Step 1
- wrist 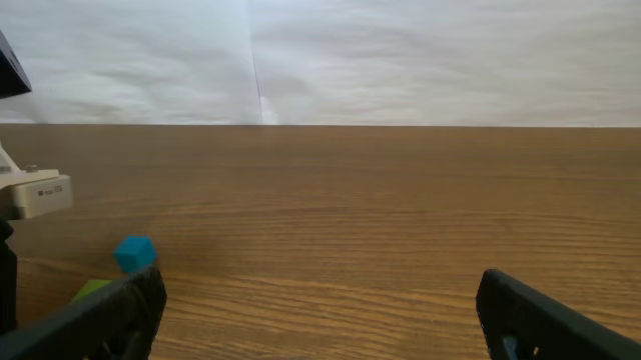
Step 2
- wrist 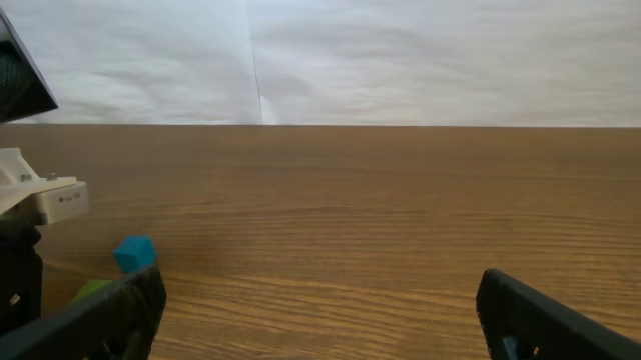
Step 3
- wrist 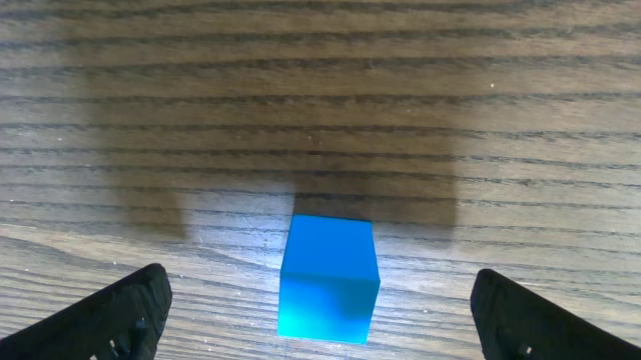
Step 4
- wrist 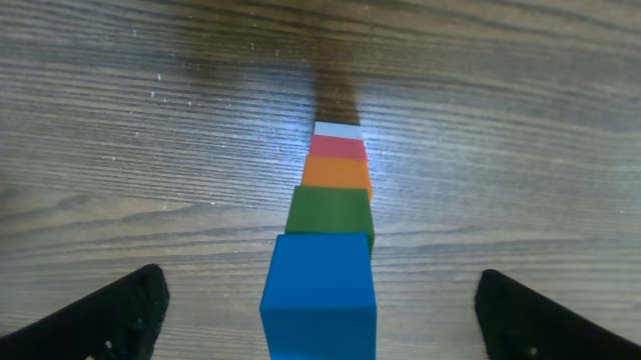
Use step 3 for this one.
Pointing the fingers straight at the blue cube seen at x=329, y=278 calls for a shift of 2 millimetres right and 12 millimetres up.
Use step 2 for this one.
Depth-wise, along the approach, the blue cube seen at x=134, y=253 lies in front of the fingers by 180 millimetres.
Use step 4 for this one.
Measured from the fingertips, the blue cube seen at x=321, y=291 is 20 millimetres away.
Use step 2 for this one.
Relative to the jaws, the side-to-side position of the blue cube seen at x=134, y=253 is 190 millimetres left.
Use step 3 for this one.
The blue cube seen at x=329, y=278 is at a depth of 85 millimetres.
